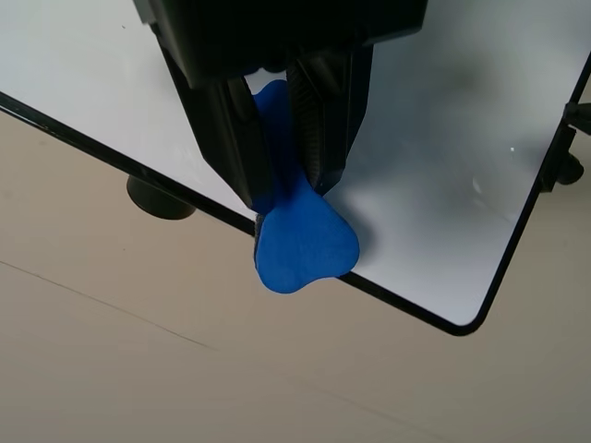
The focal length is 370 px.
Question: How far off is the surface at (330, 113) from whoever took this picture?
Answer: about 8.8 cm

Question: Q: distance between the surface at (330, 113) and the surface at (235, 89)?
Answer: about 2.3 cm

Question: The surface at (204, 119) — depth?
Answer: about 8.6 cm

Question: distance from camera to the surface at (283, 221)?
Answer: about 12.5 cm

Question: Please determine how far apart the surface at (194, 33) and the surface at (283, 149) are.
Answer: about 6.9 cm

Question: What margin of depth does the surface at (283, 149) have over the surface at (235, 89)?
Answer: about 4.5 cm

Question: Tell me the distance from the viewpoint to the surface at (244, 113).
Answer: about 8.2 cm

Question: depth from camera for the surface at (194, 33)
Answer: about 5.5 cm

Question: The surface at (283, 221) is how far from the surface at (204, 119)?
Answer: about 4.9 cm

